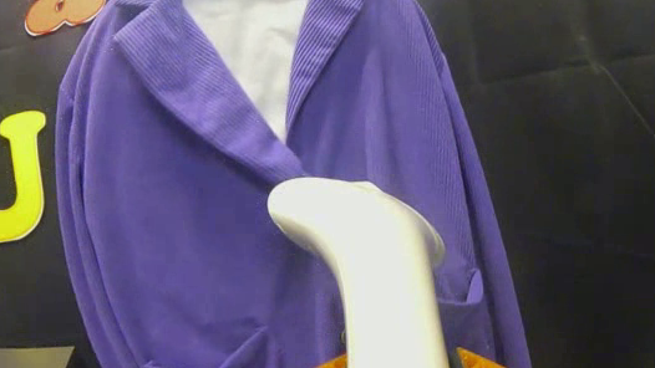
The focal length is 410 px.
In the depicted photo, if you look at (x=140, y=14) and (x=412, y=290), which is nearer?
(x=412, y=290)

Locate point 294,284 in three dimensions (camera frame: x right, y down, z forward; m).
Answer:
(-0.028, 0.088, 0.308)

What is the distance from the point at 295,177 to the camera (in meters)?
0.290

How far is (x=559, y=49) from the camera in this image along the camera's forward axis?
0.614m

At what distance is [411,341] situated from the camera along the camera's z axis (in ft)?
0.374

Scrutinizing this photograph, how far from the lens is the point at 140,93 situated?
0.954 ft

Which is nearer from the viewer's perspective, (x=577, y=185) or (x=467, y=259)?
(x=467, y=259)

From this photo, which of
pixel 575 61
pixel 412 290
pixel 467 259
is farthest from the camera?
pixel 575 61

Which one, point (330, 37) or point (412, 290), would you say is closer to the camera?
point (412, 290)

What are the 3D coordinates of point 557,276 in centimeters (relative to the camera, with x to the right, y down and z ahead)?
(43.4, 21.0, 67.8)

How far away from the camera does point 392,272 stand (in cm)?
13.9

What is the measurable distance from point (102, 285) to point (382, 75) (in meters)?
0.309

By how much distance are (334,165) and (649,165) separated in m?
0.501

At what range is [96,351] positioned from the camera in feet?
1.048

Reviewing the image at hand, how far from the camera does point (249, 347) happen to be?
302mm

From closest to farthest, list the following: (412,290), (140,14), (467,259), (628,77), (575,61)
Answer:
(412,290)
(140,14)
(467,259)
(628,77)
(575,61)

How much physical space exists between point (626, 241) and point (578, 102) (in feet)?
0.950

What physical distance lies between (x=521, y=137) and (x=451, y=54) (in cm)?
32.9

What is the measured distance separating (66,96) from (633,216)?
758 mm

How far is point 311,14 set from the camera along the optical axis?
31.5 cm

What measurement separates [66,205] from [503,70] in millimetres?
802

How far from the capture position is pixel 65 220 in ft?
0.993

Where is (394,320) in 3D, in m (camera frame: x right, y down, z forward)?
(0.020, 0.050, 0.122)
